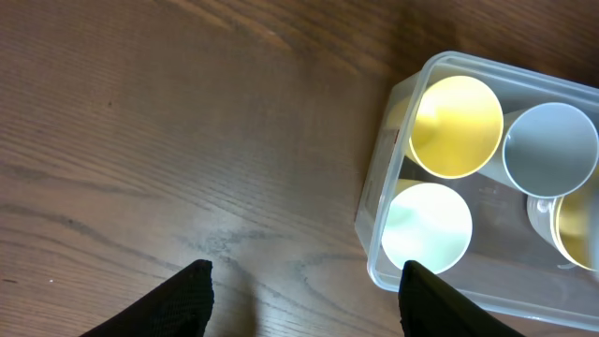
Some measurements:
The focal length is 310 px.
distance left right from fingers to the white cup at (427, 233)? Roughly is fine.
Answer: 10cm to the right.
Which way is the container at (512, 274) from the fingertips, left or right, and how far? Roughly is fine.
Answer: 25cm to the right.
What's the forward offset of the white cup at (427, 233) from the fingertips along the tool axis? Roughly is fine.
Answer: 13cm.
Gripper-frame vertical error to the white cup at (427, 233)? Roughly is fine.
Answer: 8cm down.
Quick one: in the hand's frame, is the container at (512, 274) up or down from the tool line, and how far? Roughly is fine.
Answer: 19cm down.
